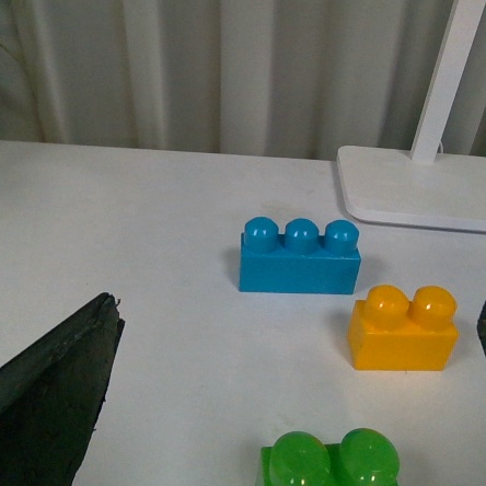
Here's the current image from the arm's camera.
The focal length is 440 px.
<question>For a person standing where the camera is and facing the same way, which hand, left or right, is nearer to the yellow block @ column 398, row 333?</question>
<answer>Right</answer>
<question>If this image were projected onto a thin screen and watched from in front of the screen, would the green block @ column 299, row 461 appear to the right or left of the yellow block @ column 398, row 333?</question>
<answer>Left</answer>
